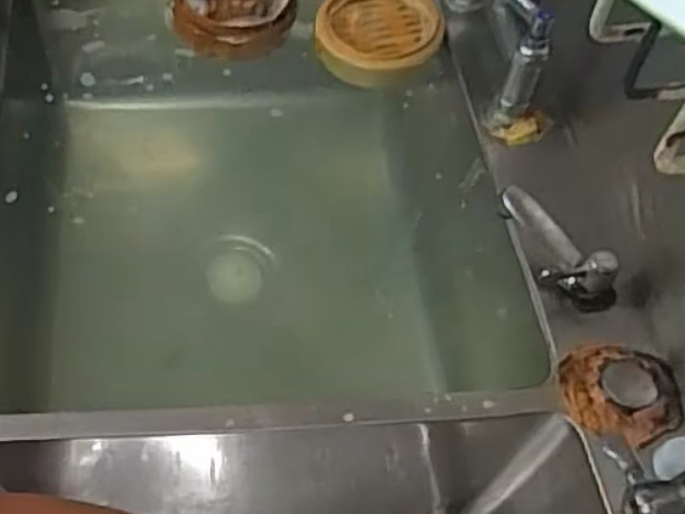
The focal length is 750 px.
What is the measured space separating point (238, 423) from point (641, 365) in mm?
340

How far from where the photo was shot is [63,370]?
1284 millimetres

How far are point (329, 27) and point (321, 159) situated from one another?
7.24 inches

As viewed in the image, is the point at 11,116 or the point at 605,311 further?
the point at 11,116

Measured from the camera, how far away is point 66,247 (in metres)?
1.27

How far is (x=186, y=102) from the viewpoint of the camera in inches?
40.79

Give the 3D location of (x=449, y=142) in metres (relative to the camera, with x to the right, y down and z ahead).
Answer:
(0.128, -0.143, 1.021)

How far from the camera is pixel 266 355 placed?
1.29m

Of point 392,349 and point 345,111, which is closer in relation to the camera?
point 345,111

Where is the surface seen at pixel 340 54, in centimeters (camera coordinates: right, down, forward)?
(-1.0, -23.7, 92.4)

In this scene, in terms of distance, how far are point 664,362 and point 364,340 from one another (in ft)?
1.88

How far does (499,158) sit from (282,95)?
330mm

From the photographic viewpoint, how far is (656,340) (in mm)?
706

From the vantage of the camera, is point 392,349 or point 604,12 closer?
point 604,12

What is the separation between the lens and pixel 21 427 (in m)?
0.56

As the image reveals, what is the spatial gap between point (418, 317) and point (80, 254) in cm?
59.1

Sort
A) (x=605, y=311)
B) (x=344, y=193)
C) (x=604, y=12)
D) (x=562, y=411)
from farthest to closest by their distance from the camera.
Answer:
1. (x=344, y=193)
2. (x=605, y=311)
3. (x=562, y=411)
4. (x=604, y=12)

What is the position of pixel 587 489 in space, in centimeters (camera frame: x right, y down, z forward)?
(23.6, 23.3, 78.3)

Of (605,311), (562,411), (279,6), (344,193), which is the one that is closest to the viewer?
(562,411)

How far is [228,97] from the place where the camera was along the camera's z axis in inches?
41.20

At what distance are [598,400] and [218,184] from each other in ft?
2.19

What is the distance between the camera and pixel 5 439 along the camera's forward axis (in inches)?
21.86

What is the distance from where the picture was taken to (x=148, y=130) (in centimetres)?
105.7
